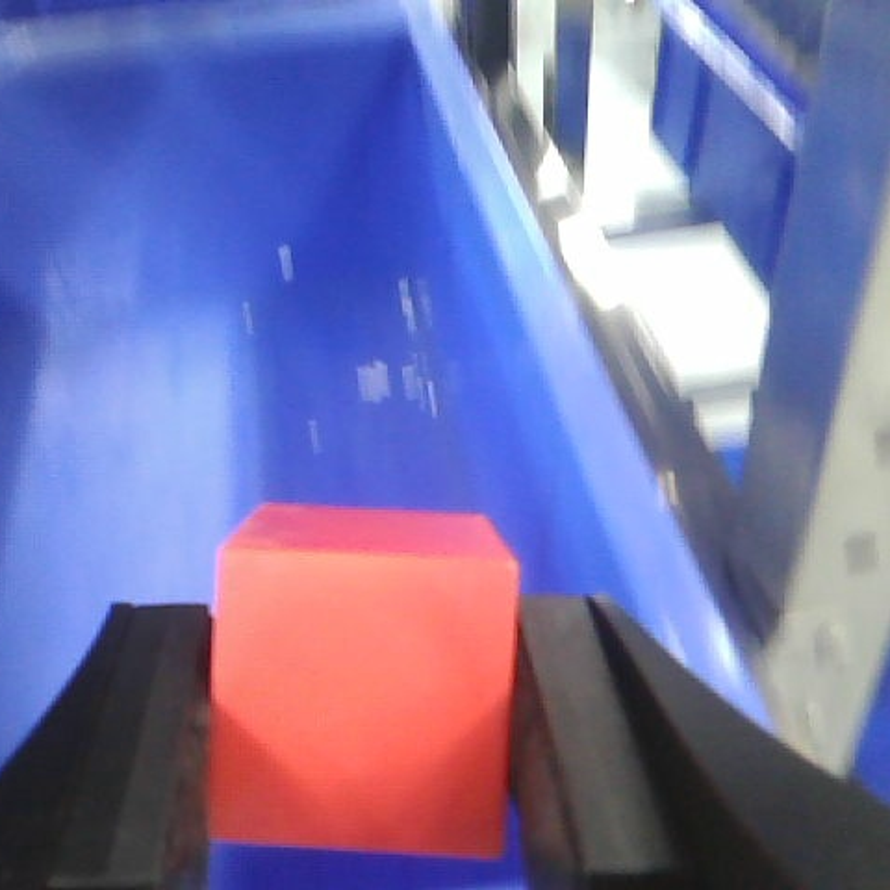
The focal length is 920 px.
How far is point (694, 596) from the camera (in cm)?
22.4
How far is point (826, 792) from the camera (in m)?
0.071
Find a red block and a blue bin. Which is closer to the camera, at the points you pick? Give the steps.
Red block: pixel (364, 668), depth ≈ 10.2 cm
Blue bin: pixel (128, 277), depth ≈ 58.6 cm
Compare the depths: 10.2 < 58.6
Answer: red block
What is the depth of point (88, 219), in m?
0.559
